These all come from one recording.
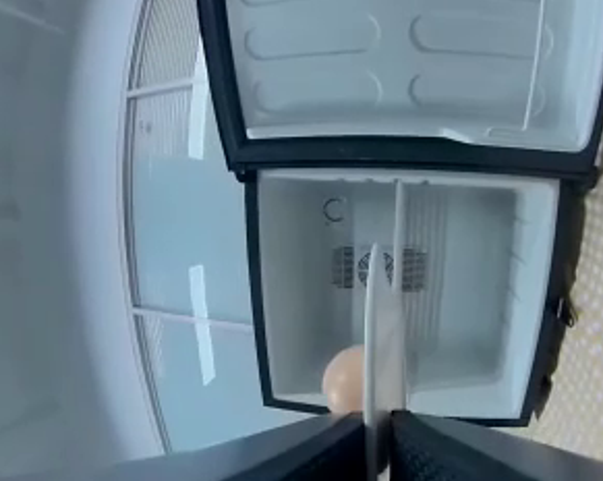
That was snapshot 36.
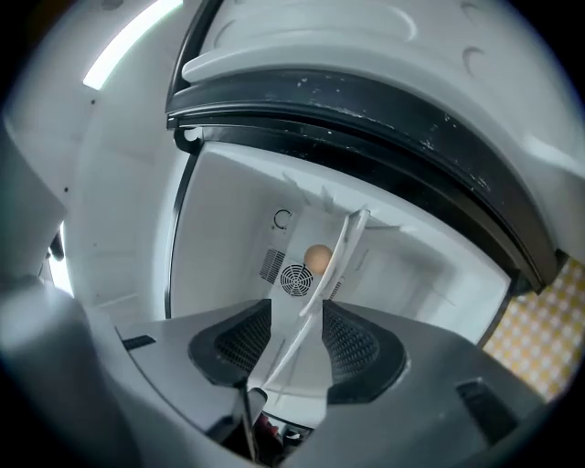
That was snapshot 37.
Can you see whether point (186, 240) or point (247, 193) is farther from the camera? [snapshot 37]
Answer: point (247, 193)
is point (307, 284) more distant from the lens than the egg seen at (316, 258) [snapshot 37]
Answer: yes
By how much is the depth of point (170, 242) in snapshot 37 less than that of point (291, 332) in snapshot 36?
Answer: 40.5 cm
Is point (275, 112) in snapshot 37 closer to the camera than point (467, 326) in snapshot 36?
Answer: yes
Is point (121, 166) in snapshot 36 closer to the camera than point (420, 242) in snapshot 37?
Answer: no
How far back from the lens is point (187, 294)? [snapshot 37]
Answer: 19.5 cm
